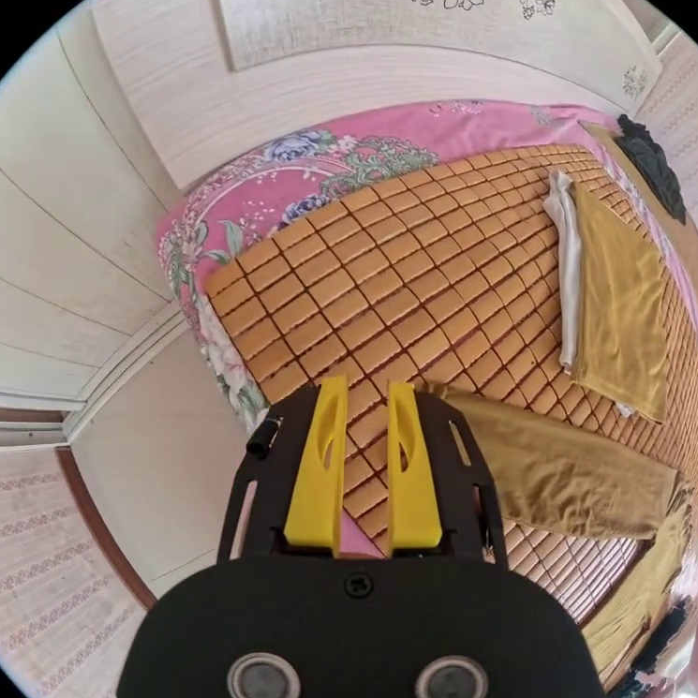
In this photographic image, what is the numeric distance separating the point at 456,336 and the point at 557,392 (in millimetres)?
158

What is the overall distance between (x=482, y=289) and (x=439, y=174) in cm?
18.2

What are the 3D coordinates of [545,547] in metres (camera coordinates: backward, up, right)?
(-0.219, -0.256, 0.256)

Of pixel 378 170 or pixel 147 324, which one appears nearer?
pixel 378 170

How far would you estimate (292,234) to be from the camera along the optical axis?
279 millimetres

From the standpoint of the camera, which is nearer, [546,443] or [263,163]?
[546,443]

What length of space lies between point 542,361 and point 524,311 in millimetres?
65

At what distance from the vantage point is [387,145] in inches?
13.00

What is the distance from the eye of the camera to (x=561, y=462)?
241mm

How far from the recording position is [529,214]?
0.32 meters

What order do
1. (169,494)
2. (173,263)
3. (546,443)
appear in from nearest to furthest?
(546,443)
(173,263)
(169,494)

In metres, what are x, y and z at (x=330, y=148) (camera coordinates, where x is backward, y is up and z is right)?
(-0.319, 0.286, -0.032)

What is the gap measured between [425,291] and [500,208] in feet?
0.65

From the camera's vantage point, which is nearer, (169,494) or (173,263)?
(173,263)

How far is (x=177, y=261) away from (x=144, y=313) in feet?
2.10

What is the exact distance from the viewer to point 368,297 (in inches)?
10.61

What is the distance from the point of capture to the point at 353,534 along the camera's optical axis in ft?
0.73

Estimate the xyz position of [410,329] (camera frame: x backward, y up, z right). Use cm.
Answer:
(-26.3, 2.0, 6.2)

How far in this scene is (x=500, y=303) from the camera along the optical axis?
0.910ft

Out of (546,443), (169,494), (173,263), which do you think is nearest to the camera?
(546,443)

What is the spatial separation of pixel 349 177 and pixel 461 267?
18.6 centimetres

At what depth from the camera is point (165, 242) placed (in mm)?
311

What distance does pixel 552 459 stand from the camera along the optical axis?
241mm
